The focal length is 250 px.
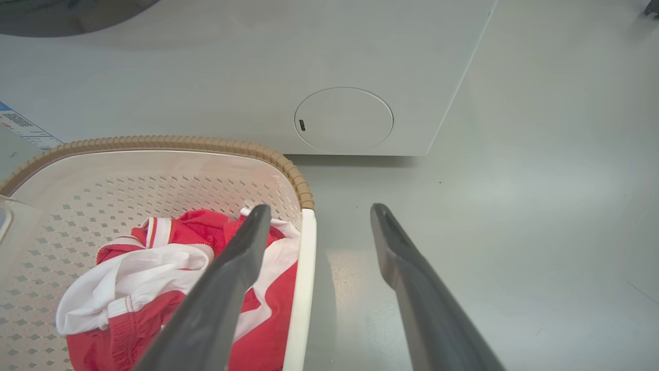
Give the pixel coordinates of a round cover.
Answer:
[343,119]

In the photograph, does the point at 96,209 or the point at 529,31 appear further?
the point at 529,31

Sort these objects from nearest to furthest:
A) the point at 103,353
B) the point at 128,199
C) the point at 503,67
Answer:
the point at 103,353
the point at 128,199
the point at 503,67

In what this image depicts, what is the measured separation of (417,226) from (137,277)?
0.29 metres

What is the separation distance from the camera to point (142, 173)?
266 mm

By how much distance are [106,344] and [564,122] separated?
2.004 ft

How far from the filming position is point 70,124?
1.025ft

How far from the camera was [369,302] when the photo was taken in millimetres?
274

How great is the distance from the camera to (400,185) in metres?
0.34

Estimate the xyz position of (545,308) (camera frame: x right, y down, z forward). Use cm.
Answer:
(22.4, 10.6, 25.4)

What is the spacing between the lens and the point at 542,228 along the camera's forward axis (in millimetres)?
293

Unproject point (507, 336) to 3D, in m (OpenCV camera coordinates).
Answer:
(0.177, 0.130, 0.247)

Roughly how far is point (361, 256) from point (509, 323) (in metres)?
0.17

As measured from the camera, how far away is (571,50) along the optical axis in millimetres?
429

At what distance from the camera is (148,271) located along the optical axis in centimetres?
21.9

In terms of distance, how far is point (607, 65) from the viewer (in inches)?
15.96

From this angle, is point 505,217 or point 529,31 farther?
point 529,31

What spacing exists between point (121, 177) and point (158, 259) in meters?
0.11
